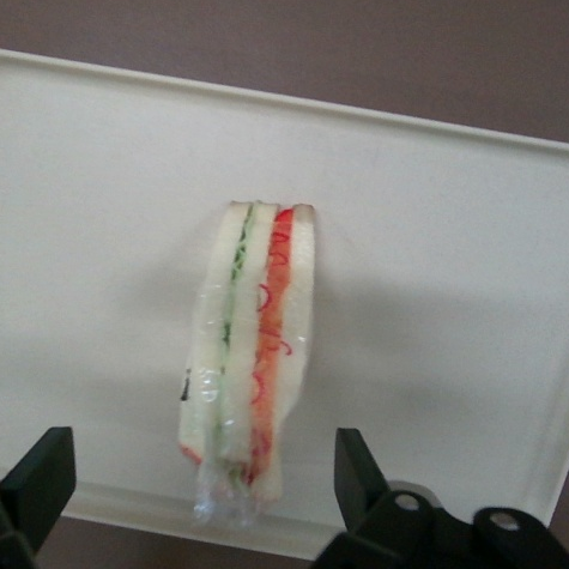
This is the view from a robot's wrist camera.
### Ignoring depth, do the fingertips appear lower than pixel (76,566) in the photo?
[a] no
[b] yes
[a] no

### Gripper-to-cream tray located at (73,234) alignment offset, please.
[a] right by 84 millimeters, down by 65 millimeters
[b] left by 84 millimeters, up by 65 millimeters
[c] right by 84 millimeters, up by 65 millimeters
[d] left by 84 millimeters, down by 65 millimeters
[b] left by 84 millimeters, up by 65 millimeters

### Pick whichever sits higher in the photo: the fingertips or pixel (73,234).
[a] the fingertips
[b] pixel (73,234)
[b] pixel (73,234)

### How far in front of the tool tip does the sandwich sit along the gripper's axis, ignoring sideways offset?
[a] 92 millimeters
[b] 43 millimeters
[b] 43 millimeters

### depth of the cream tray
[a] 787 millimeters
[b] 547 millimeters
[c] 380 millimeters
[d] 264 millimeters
[d] 264 millimeters

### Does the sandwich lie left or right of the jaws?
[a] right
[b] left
[a] right

